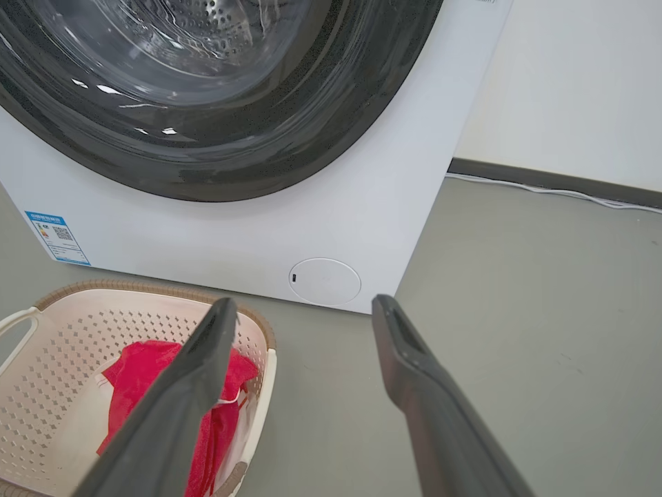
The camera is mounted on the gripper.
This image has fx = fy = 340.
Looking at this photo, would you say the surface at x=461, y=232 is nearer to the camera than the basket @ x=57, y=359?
No

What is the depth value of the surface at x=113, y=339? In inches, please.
Roughly 17.3 inches

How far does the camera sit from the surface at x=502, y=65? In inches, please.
Roughly 25.5 inches

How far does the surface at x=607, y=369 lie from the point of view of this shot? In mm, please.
Roughly 512 millimeters

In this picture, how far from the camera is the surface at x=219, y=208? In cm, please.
Roughly 42.1 centimeters

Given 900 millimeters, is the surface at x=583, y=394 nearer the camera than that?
Yes

